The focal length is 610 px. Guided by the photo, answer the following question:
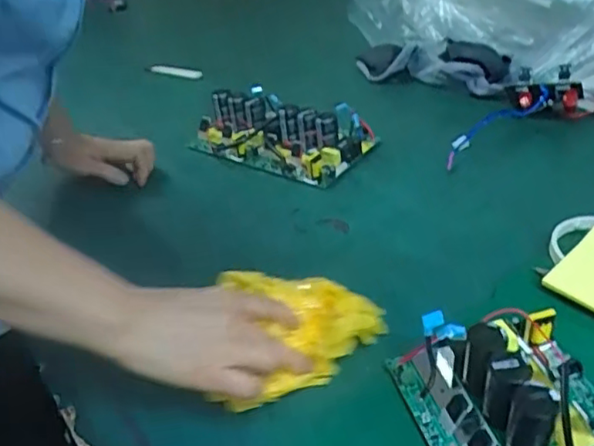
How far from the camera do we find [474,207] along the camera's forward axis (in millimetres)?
675

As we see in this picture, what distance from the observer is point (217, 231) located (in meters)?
0.791

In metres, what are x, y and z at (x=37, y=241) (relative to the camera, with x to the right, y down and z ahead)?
(-0.170, 0.012, 0.399)

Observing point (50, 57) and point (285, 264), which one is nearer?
point (50, 57)

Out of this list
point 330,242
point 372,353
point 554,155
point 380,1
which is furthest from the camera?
point 380,1

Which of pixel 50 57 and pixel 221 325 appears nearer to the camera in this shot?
pixel 221 325

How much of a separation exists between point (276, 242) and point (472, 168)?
26.5 cm

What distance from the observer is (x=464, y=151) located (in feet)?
2.580

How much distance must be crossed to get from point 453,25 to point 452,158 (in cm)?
48.7

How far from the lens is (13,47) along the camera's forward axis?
492 mm

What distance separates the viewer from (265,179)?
799 mm

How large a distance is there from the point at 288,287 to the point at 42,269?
0.697ft

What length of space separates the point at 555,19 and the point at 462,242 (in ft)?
1.699

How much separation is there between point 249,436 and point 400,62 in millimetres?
714

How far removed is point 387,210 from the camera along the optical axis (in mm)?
698

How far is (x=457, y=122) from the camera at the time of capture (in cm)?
90.2

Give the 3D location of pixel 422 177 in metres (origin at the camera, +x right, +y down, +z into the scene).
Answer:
(0.156, -0.056, 0.759)

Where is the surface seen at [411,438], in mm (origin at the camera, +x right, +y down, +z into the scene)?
(83, 157, 444)

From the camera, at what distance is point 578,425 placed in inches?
17.06

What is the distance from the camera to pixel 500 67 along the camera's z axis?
0.923 metres

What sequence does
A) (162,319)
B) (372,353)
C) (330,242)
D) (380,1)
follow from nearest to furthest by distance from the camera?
(162,319) < (372,353) < (330,242) < (380,1)

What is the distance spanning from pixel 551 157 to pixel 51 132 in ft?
1.981

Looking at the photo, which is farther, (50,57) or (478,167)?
(478,167)
